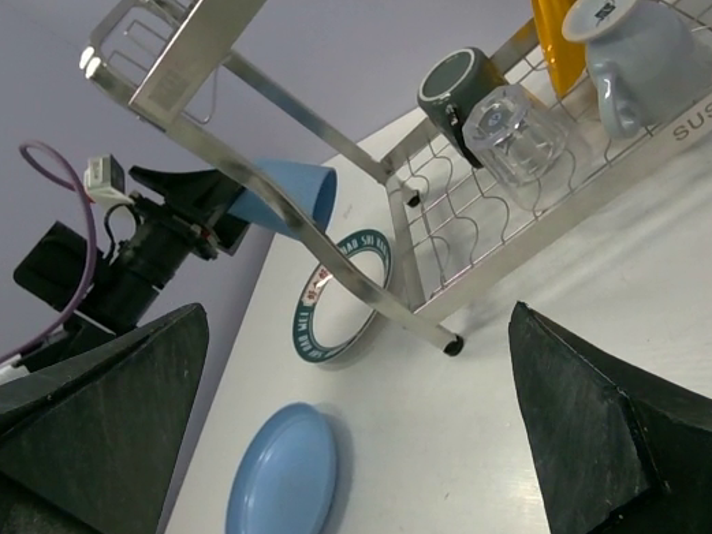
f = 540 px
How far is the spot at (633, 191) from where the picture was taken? About 471 millimeters.
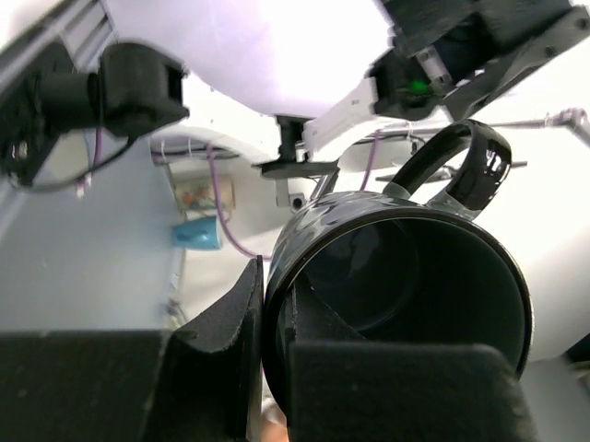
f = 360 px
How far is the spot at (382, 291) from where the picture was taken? About 176 millimeters.
